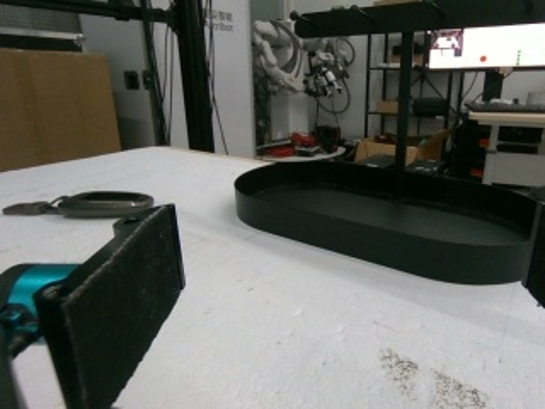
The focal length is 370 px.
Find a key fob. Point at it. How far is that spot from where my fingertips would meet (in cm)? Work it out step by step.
Where the fingertips would meet: pixel (342, 225), depth: about 11.2 cm
Key fob: pixel (87, 205), depth: about 36.6 cm
Forward = object depth - fingertip depth = 36.6 - 11.2 = 25.4 cm
Right of the fingertips: about -23.3 cm
Down from the fingertips: about -0.5 cm
Total distance = sqrt(forward^2 + right^2 + down^2) = sqrt(25.4^2 + (-23.3)^2 + (-0.5)^2) = 34.5 cm
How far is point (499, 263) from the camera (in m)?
0.236
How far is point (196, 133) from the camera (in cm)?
148.5
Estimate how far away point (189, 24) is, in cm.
133.0
